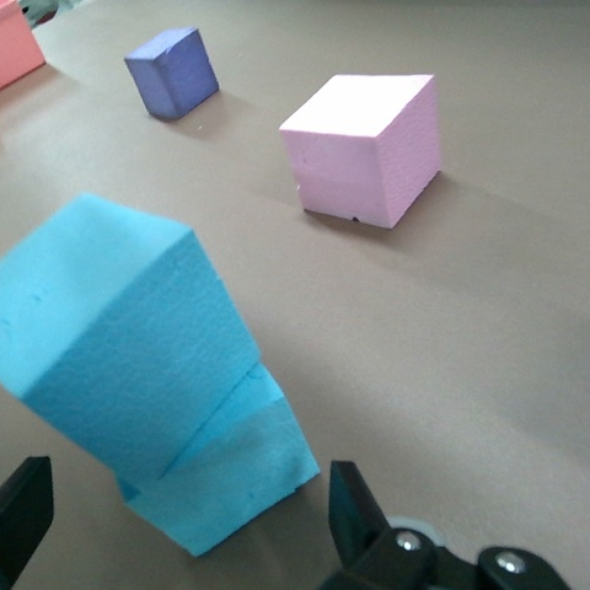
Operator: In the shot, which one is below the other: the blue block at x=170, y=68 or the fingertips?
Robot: The fingertips appear below the blue block at x=170, y=68 in the shot.
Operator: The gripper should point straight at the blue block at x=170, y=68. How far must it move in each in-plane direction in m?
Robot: Roughly 0.041 m to the left and 0.246 m up.
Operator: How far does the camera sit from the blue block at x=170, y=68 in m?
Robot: It's about 0.460 m away.
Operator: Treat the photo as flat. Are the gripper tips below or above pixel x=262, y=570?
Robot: The gripper tips appear above pixel x=262, y=570 in the photo.
